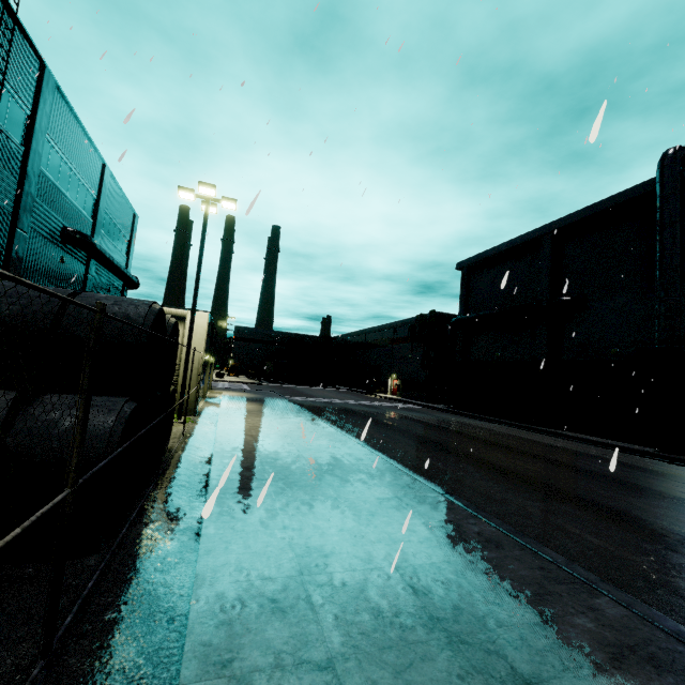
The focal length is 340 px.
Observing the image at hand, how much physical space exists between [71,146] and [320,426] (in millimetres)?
20165

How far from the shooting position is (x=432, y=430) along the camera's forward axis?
19.7 meters

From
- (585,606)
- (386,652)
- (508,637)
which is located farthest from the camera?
(585,606)

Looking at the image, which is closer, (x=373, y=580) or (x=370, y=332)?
(x=373, y=580)

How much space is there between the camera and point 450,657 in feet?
10.4

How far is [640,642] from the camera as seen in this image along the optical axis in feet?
11.8

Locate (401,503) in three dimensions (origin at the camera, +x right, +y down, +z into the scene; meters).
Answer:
(1.22, 3.30, 7.01)

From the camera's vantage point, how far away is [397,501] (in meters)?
7.11

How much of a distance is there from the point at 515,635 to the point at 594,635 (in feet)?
2.99

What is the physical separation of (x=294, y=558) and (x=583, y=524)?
21.8ft

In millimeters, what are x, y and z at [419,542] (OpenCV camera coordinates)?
(1208, 3151, 5406)

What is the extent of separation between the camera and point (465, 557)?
5.07 m

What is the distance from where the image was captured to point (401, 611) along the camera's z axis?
3752 millimetres

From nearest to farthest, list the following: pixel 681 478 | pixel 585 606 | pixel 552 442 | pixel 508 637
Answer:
pixel 508 637 < pixel 585 606 < pixel 681 478 < pixel 552 442

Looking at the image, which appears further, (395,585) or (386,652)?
(395,585)

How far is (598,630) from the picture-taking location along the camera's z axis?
3734mm

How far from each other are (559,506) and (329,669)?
7.94 metres

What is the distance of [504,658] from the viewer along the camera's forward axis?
323 centimetres

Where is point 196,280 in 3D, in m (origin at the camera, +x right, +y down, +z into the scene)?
(-6.38, -2.69, 14.95)

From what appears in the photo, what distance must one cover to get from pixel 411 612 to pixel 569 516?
6.22 m

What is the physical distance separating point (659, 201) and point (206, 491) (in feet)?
84.5

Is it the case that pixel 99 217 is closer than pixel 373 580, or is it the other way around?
pixel 373 580

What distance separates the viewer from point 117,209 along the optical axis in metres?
26.3
